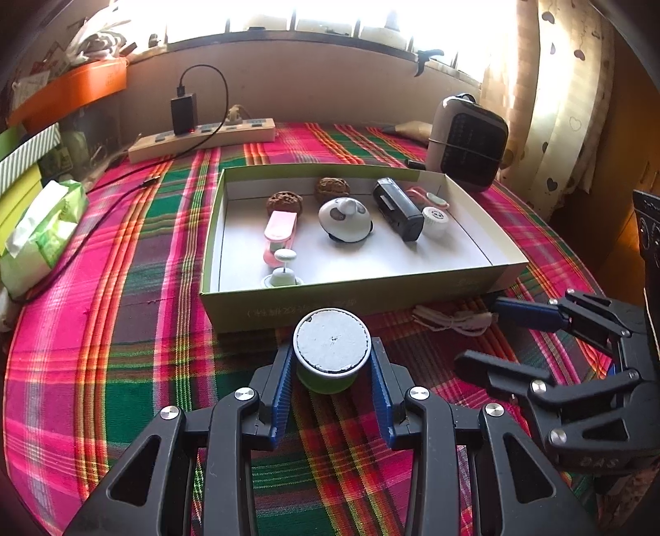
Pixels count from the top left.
Operator: From what you can see on screen, is the pink clip up or down from the power strip?
Robot: down
Operator: From where the camera sits, is the white earbud case seen at (345, 219) farther or closer than the plaid cloth seen at (124, 330)?
Robot: farther
Operator: In this gripper camera view, is the white lid too wide to fit between fingers that open to 6.3 centimeters? True or false?
Robot: false
Operator: Moving the small heater toward the plaid cloth seen at (124, 330): is that a move to the left or to the right in this view?
Robot: left
Operator: Does moving the shallow cardboard box seen at (351, 299) to where the power strip is mean moving it farther from the camera or closer to the camera?
Robot: farther
Operator: Say right or left: which way should the white round jar move to be centred horizontally in this photo?
Robot: left
Operator: Image question: is the small heater up or down from the plaid cloth seen at (124, 330)?
Robot: up
